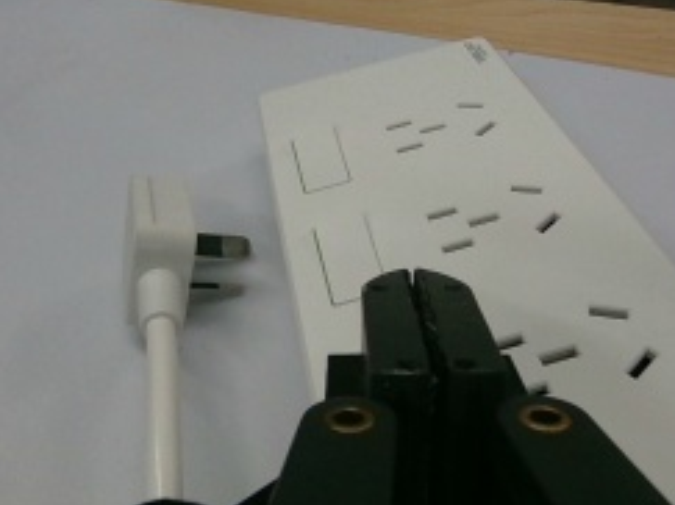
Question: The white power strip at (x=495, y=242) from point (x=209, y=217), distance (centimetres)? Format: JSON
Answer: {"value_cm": 10.9}

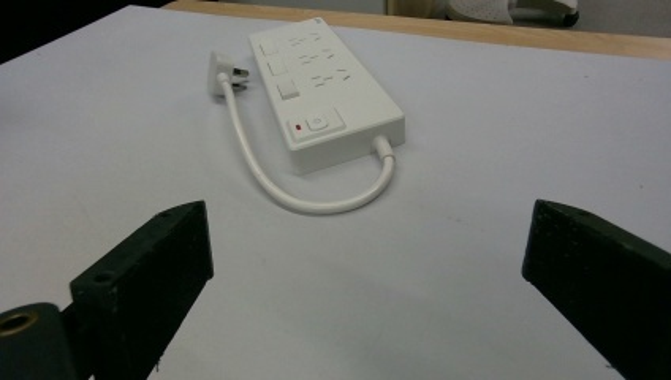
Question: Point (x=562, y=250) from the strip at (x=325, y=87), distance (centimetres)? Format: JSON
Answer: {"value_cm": 23.0}

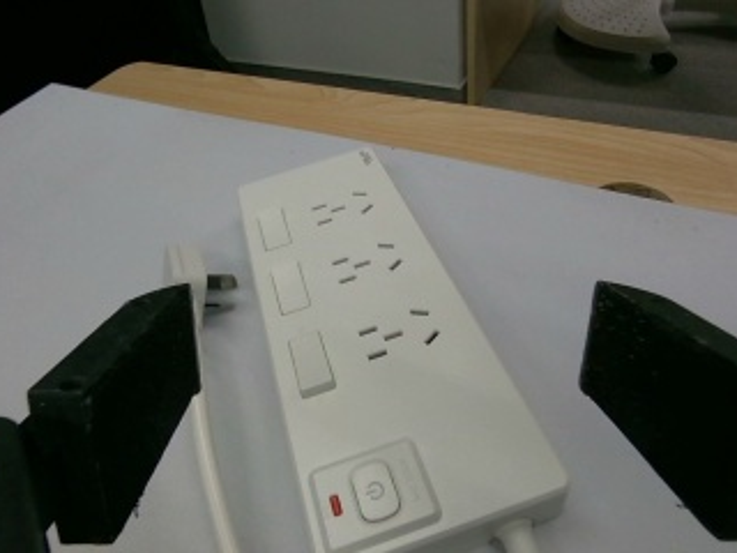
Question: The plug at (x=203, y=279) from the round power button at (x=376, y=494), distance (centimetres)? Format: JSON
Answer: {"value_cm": 13.0}

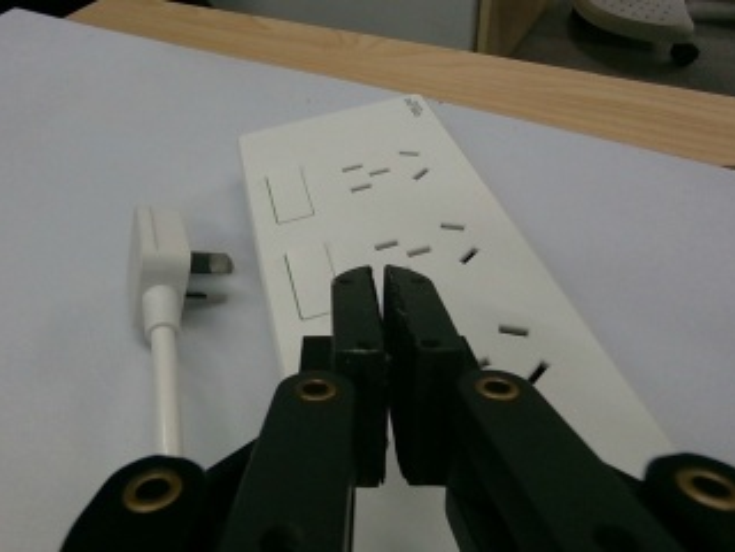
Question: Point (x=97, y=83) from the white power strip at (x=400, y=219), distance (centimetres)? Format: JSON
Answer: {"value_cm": 25.7}

